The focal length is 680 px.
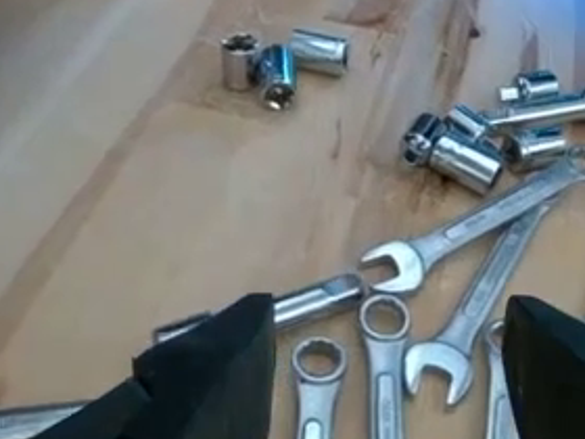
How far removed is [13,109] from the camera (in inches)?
11.71

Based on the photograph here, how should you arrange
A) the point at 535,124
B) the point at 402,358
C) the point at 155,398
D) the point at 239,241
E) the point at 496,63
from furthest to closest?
the point at 496,63
the point at 535,124
the point at 239,241
the point at 402,358
the point at 155,398

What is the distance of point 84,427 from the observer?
0.214ft

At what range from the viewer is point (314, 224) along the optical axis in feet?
0.847

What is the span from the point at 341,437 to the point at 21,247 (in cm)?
13.4

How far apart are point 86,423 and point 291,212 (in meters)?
0.198

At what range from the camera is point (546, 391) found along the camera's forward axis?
0.283ft

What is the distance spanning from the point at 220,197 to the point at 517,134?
0.124m

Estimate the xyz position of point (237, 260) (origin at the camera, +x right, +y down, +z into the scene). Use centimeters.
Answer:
(-2.0, 1.5, 24.7)

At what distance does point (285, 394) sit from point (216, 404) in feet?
0.470

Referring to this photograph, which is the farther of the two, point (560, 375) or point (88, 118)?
point (88, 118)

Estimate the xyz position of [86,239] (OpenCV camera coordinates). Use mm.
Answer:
(-76, 7, 252)

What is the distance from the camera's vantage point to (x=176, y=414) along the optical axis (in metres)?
0.068

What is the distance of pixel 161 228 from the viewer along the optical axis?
10.09 inches

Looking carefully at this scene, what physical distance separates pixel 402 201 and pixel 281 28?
126 millimetres

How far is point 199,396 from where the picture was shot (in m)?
0.072

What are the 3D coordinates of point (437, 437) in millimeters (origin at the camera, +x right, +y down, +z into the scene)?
(44, 66, 205)

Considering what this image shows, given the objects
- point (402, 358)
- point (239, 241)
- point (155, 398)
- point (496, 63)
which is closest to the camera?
point (155, 398)

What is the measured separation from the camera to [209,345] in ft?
0.280

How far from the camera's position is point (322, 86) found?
311mm

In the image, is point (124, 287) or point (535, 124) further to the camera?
point (535, 124)

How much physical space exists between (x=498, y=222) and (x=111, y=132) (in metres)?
0.163

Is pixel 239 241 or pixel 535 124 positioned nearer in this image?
pixel 239 241
